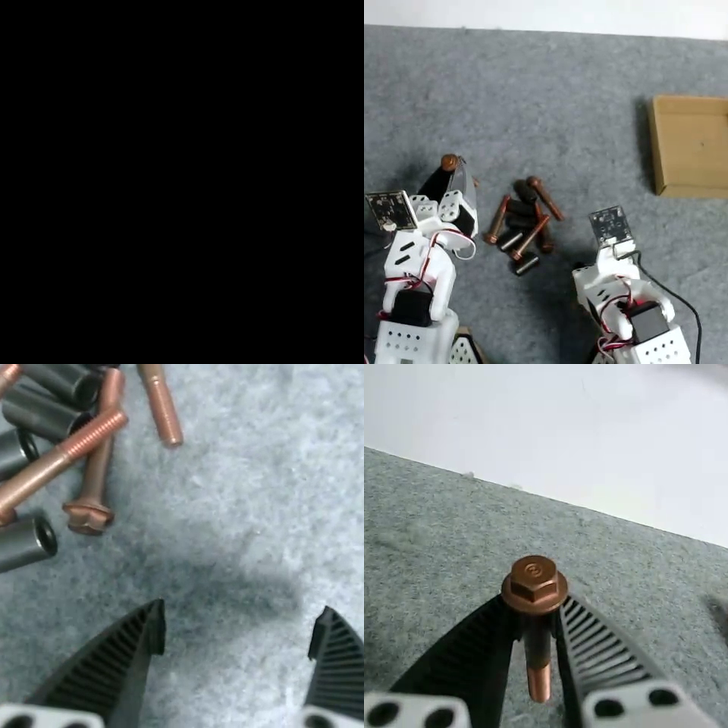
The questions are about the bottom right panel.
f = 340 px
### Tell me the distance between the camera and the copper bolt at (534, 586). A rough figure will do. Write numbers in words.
one hundred three millimetres

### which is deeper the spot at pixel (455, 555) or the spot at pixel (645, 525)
the spot at pixel (645, 525)

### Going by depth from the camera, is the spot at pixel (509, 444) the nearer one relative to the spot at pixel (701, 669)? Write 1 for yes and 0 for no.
0

